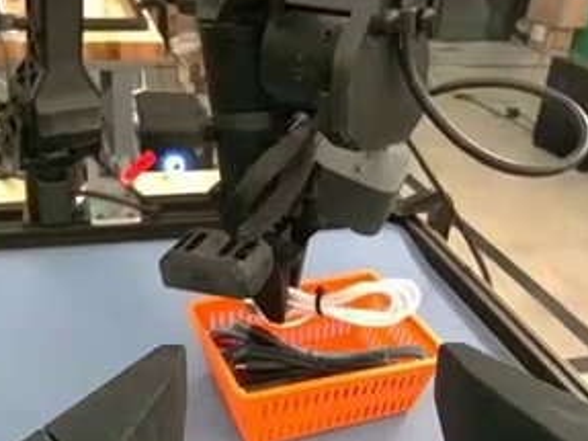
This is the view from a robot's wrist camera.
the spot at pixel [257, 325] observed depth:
0.474 meters
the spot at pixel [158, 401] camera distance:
0.083 meters
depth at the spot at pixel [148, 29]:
1.697 meters
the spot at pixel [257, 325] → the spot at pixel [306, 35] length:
0.228 meters
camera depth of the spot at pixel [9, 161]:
0.631 meters
